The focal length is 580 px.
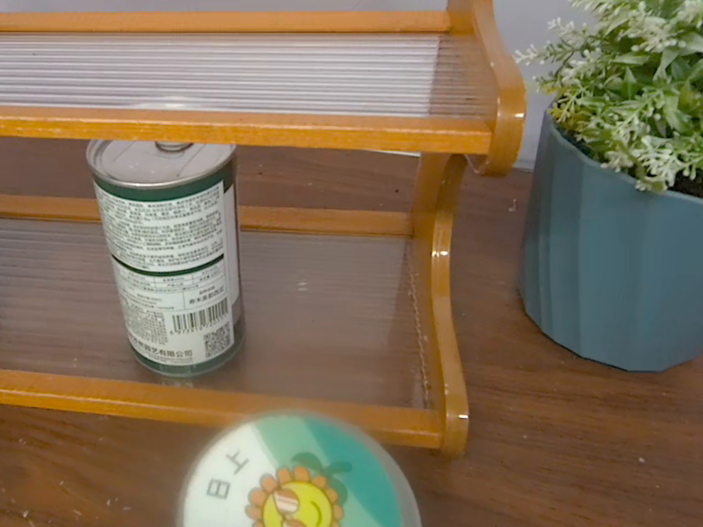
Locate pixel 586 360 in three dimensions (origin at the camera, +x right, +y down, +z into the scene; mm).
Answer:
(137, 56, 404)

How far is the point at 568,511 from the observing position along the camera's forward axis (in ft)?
1.064

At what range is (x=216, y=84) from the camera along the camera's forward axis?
0.956 ft

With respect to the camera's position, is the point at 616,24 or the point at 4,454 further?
the point at 616,24

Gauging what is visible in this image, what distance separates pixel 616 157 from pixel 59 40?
308 millimetres

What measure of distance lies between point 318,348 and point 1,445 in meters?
0.199

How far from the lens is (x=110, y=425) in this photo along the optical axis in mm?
319

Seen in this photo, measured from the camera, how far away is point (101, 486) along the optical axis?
0.959 ft

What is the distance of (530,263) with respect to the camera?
399mm

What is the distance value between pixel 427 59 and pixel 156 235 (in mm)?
169

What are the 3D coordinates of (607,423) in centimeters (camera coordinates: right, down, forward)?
(13.6, 8.4, 36.9)

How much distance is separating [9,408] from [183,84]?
20.8 cm

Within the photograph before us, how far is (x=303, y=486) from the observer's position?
8.43 inches

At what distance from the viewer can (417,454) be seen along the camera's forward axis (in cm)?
33.6

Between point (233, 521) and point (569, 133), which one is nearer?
point (233, 521)

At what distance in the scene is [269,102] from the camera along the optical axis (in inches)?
10.91

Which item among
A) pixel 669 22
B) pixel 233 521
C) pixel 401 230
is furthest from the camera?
pixel 401 230

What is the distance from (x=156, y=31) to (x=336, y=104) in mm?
142

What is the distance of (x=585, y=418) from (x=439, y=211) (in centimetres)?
13.6

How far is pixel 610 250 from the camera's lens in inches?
13.47

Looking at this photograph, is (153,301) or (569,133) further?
(569,133)

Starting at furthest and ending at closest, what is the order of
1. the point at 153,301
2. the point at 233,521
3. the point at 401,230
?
1. the point at 401,230
2. the point at 153,301
3. the point at 233,521

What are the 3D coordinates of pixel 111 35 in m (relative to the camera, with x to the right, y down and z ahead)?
(-0.148, -0.133, 0.336)
